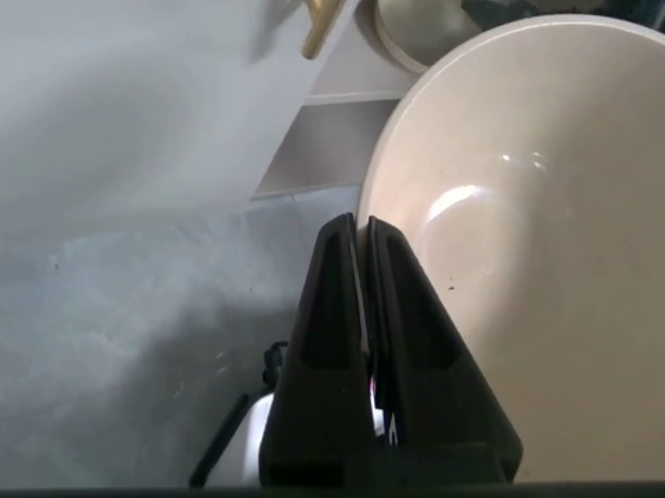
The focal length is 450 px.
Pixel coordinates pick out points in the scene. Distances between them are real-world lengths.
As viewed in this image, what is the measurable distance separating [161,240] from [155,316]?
0.127 metres

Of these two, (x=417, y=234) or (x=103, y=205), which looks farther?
(x=103, y=205)

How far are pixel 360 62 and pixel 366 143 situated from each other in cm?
22.6

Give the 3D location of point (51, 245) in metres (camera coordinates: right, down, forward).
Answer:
(-0.434, -0.005, 0.682)

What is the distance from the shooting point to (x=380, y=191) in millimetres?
125

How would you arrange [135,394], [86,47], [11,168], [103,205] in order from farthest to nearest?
1. [135,394]
2. [103,205]
3. [11,168]
4. [86,47]

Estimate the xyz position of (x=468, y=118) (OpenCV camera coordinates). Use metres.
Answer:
(0.046, -0.045, 0.154)

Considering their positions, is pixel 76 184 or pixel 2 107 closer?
pixel 2 107

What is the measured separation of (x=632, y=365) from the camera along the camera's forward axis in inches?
6.36

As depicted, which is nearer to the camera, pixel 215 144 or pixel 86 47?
pixel 86 47

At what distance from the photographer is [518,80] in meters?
0.147

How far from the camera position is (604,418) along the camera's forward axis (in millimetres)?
155

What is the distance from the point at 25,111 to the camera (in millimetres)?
311

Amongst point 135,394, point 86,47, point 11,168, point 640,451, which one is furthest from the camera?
point 135,394

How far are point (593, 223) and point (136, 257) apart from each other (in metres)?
0.698

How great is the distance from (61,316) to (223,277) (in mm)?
256

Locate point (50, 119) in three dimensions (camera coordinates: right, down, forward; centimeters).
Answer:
(-21.0, -9.7, 33.0)

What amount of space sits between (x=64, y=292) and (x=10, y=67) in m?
0.504

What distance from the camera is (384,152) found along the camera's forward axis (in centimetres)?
11.5

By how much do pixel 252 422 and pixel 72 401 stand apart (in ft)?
1.094

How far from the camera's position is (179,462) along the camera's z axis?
0.727m

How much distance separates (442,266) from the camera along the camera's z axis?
0.179 meters

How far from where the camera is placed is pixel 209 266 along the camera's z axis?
779 millimetres
